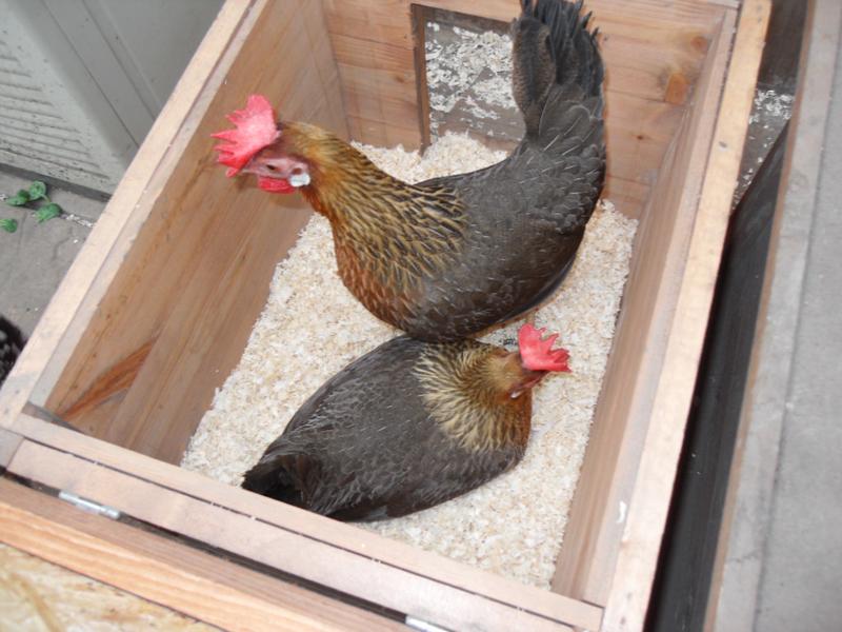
From where this photo was taken, how far away is the dark feathered hen located at (406, 427)? Measure in cm. A rough figure will do. Just the number.
83
Need depth of the metal hinge located at (89, 506) from the camera. Measure in cm. A rough figure will do. Just the number.
65
Could you estimate how far the spot at (816, 301) is from the camera? Measure in cm. A rough figure will do. Just the number.
64
the camera and the spot at (140, 117) more than 58cm apart? Write 1 for yes and 0 for no.
1
Which one is less deep in the scene, the spot at (649, 166) or the spot at (716, 168)?
spot at (716, 168)
how far apart the metal hinge located at (89, 506) and the dark feathered hen located at (406, 427)
Measure in cm. A rough figure will do. Just the number.
30
Say how far the spot at (140, 117) is from the spot at (816, 301). Measure in cm. A rough figure will do. Just the number.
83
